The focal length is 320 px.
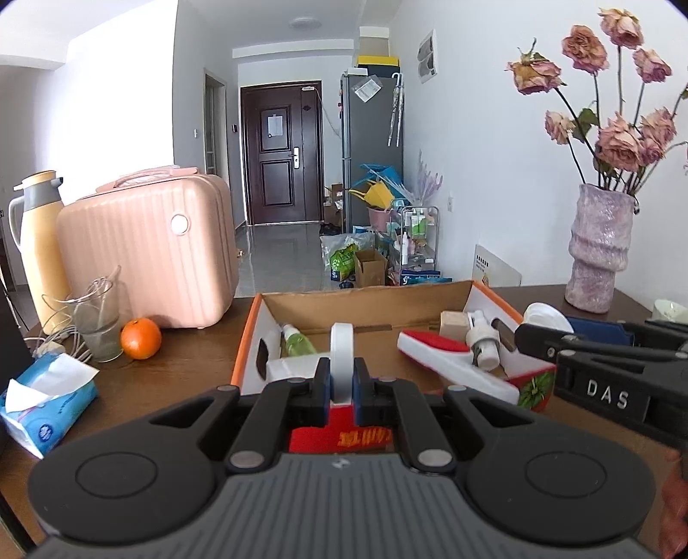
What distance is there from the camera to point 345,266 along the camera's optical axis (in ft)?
8.369

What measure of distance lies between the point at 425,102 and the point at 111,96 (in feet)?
8.783

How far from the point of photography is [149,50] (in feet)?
5.930

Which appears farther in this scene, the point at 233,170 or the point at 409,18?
the point at 233,170

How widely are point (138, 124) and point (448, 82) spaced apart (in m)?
2.421

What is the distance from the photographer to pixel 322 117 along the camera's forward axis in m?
4.141

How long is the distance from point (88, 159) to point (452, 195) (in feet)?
10.106

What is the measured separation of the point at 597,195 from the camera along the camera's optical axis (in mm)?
422

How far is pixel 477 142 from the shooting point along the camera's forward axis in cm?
137.6

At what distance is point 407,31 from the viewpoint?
82.62 inches

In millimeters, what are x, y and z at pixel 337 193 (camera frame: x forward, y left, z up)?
(3871, 57, 1150)

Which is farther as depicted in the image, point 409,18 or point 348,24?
point 348,24

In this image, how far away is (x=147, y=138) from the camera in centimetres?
213.1

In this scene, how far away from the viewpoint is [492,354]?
1.181ft

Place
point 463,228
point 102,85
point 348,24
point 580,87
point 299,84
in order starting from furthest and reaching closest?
point 299,84, point 348,24, point 102,85, point 463,228, point 580,87

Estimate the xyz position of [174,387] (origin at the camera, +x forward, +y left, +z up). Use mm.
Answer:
(351, 210, -126)

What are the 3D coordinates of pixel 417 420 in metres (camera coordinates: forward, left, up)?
(0.074, -0.019, -0.033)

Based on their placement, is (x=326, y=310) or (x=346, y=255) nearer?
(x=326, y=310)

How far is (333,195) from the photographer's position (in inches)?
158.15

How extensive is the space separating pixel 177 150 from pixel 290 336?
8.542 feet

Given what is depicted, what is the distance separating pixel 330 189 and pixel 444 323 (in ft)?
13.064

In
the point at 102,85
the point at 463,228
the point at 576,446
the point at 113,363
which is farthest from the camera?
the point at 102,85

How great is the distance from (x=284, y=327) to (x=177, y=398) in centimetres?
18.1
